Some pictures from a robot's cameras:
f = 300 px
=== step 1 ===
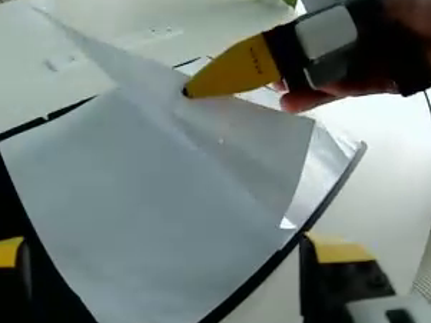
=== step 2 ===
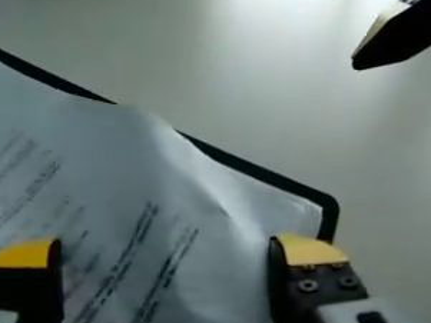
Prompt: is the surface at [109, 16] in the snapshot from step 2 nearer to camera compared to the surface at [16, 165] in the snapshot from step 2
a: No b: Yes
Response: a

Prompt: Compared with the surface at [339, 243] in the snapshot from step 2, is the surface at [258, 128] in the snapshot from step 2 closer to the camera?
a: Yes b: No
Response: b

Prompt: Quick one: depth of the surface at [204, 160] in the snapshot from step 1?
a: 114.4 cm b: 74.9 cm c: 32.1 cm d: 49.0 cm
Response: c

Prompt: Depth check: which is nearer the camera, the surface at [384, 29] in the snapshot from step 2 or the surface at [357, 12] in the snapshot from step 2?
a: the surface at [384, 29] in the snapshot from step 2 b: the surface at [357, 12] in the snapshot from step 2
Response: a

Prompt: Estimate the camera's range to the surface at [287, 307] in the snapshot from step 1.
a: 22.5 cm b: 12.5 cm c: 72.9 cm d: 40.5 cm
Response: a

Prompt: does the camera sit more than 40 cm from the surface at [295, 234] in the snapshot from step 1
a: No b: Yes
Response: a

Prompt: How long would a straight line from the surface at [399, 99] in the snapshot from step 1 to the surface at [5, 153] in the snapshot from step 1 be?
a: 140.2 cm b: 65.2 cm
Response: b

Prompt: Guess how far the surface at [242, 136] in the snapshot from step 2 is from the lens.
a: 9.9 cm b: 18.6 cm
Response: b

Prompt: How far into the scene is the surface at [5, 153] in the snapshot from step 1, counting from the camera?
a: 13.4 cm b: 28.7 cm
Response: b

